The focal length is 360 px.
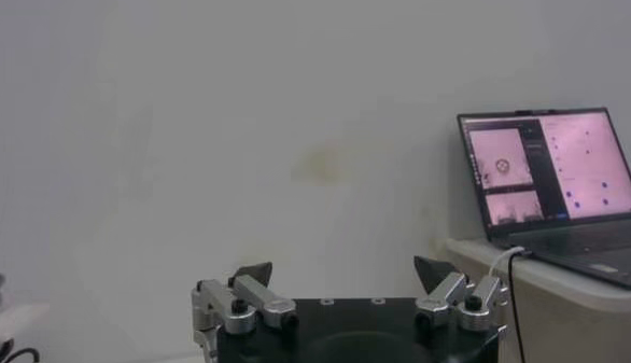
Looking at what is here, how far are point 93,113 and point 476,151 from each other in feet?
2.260

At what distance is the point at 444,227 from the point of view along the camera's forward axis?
27.92 inches

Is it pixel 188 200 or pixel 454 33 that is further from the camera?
pixel 454 33

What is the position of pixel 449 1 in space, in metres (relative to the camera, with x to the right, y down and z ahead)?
(0.270, -0.362, 0.703)

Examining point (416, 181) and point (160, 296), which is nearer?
point (160, 296)

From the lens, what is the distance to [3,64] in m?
0.595

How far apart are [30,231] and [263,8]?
0.554 m

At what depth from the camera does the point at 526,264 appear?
1.581ft

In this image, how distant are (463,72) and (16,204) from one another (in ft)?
2.778

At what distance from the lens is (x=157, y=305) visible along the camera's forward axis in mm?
635

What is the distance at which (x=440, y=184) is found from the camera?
707mm

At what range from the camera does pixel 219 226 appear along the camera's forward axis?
0.647 m

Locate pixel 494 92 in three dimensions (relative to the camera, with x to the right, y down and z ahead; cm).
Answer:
(37.4, -18.6, 72.4)

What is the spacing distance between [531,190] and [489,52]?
0.296 meters

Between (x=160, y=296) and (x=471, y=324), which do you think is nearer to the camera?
(x=471, y=324)

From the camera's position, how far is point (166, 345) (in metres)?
0.638

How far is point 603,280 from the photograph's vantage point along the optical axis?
392mm

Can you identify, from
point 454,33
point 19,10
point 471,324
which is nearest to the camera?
point 471,324

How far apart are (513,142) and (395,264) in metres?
0.331

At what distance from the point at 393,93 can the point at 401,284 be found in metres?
0.379

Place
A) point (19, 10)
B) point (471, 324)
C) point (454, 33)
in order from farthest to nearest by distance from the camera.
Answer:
point (454, 33) > point (19, 10) > point (471, 324)

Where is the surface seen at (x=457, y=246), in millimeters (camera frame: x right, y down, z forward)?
(265, 121, 652)

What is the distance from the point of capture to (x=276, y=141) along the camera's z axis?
65.9 cm
